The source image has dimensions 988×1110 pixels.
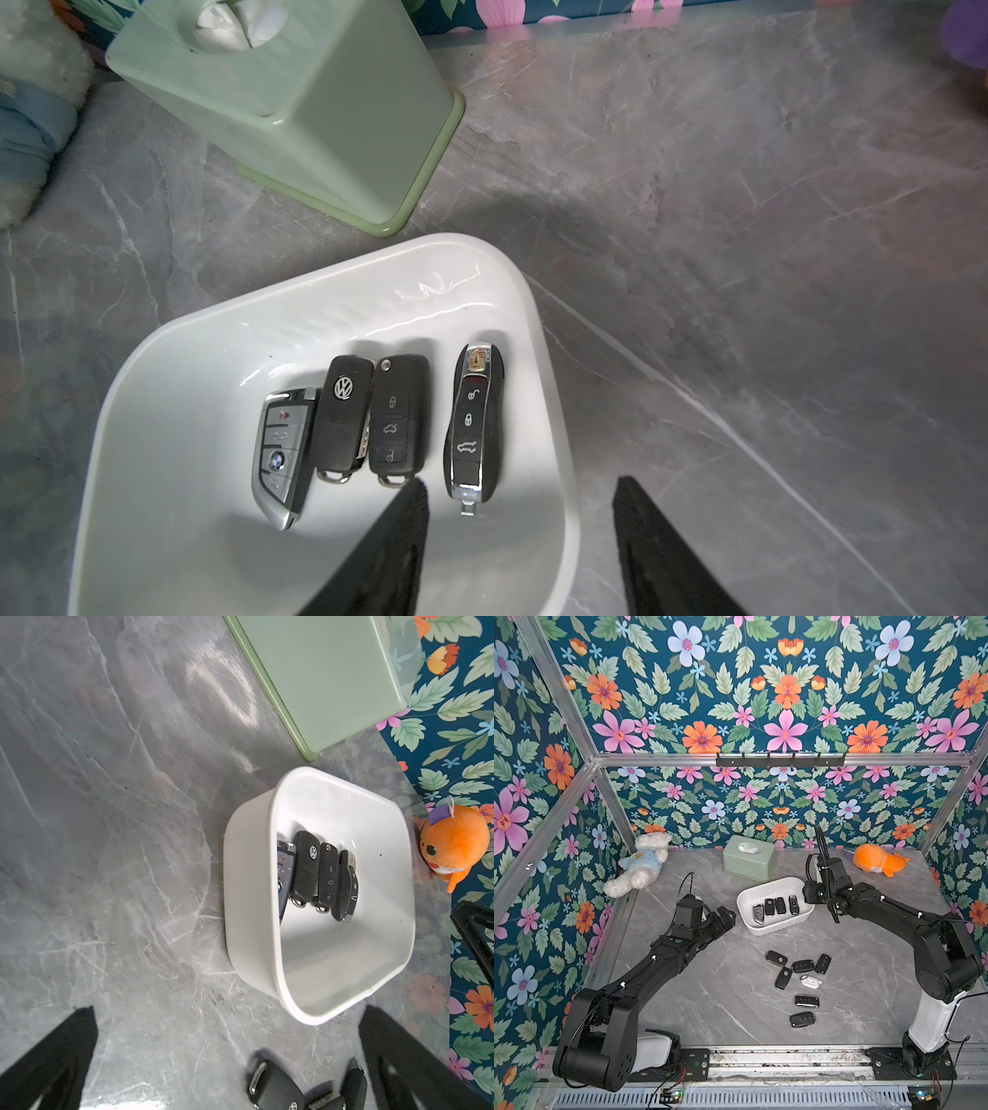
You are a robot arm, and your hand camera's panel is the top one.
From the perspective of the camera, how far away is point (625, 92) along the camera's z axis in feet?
0.800

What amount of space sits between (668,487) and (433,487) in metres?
0.128

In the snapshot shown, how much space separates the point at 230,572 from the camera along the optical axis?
20.4 cm

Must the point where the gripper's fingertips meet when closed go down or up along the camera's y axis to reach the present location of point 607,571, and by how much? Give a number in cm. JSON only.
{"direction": "down", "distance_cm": 7.7}

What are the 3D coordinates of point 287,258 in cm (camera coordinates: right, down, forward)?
(-17.3, -3.1, 27.1)

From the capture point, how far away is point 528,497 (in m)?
0.189

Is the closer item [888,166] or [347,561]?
[347,561]

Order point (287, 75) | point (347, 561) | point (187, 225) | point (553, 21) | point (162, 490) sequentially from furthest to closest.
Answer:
1. point (187, 225)
2. point (553, 21)
3. point (162, 490)
4. point (287, 75)
5. point (347, 561)

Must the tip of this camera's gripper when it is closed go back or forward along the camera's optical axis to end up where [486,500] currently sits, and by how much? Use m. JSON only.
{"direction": "forward", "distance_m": 0.087}

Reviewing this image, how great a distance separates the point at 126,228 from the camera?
32.5cm

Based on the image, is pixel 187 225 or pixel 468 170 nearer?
pixel 468 170

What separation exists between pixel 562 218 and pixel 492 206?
0.049 metres

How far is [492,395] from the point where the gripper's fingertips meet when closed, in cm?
9.9

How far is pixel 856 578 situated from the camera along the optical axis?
0.153 metres

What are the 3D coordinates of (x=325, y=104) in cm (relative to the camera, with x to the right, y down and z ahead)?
(-9.6, -9.7, 18.2)

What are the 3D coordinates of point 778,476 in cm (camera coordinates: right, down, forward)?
(13.1, 8.1, 16.9)

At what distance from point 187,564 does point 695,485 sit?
27.5cm

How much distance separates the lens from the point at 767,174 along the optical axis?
0.680 feet

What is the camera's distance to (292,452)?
211 millimetres

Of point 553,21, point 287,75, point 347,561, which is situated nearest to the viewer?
point 347,561

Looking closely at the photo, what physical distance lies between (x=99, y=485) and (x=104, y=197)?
31.8 centimetres

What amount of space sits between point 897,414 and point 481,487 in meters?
0.204

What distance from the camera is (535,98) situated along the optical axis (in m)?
0.260

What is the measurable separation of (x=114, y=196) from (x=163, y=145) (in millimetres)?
67

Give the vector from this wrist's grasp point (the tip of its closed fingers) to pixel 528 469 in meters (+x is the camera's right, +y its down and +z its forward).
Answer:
(0.010, 0.037, 0.098)

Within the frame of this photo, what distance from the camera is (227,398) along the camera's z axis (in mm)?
239

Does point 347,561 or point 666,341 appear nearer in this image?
point 347,561
